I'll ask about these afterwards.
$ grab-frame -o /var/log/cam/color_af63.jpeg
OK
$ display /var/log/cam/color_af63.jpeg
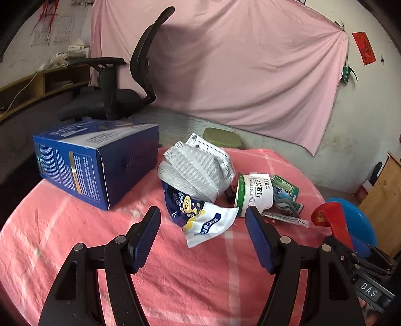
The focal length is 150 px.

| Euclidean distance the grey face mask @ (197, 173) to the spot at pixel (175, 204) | 41 millimeters |
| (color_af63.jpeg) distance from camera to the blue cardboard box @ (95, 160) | 118 millimeters |
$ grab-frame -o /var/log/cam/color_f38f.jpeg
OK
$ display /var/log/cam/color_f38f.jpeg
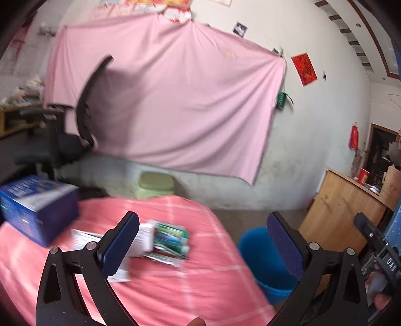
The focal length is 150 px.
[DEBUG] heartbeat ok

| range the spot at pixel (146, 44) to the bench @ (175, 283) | 1223 millimeters |
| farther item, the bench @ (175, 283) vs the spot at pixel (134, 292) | The bench @ (175, 283) |
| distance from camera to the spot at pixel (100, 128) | 872 millimeters |
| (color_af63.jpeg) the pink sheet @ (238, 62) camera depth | 762 millimeters |
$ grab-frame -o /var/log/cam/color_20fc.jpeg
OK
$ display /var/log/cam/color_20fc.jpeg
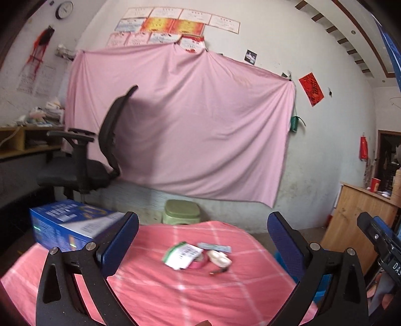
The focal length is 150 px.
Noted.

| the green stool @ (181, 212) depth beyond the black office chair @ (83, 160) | 427 millimeters |
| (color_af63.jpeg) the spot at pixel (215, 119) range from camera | 990 millimeters |
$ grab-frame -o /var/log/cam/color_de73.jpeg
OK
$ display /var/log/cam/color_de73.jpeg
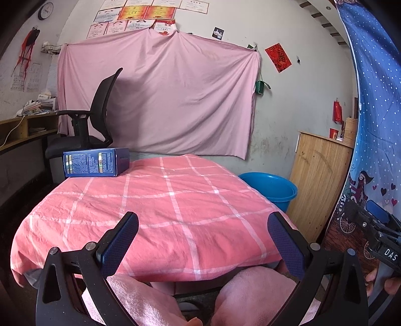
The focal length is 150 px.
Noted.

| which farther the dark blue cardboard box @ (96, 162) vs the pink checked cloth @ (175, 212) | The dark blue cardboard box |
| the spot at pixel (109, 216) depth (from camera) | 224 millimeters |
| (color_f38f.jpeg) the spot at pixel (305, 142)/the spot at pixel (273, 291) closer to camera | The spot at pixel (273, 291) |
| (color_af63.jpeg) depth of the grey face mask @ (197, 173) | 162 millimeters |
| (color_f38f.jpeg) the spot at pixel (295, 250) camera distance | 61 millimeters |
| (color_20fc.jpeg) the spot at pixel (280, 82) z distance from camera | 1072 millimeters |
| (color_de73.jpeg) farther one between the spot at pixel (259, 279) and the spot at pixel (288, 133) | The spot at pixel (288, 133) |
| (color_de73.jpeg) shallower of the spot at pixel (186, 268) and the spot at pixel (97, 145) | The spot at pixel (186, 268) |
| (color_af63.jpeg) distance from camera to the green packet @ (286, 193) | 221 millimeters |
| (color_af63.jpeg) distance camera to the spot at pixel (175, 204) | 155 millimeters |
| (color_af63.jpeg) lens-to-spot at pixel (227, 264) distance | 127 millimeters |
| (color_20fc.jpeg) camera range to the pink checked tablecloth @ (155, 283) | 194 millimeters |
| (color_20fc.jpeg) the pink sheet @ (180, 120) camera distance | 1032 millimeters |
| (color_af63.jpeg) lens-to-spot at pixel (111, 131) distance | 170 millimeters |
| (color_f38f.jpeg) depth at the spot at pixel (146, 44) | 748 millimeters |
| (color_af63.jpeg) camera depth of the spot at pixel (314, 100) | 798 millimeters |
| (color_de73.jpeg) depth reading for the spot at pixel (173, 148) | 1312 millimeters |
